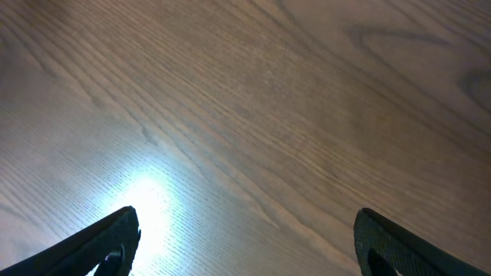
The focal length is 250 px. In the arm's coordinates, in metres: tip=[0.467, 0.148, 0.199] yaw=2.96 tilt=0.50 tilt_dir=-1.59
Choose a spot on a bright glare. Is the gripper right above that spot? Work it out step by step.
Bright glare: at (146, 199)
Going straight down, the gripper lands at: (258, 177)
Error right in the picture ≈ -0.142 m
Error up in the picture ≈ -0.030 m
Picture right, in the arm's axes = (cos(yaw), sin(yaw)) = (cos(2.96), sin(2.96)) = (-0.984, 0.181)
Picture up, in the arm's axes = (-sin(yaw), cos(yaw)) = (-0.181, -0.984)
Move = error right * picture right + error up * picture up = -0.142 * (-0.984, 0.181) + (-0.030) * (-0.181, -0.984) = (0.145, 0.004) m
New position = tip + move = (0.467, 0.148) + (0.145, 0.004) = (0.612, 0.152) m
Length of the move = sqrt(0.145^2 + 0.004^2) = 0.145 m
Lined up (within 0.02 m)? 0.145 >= 0.02, so no
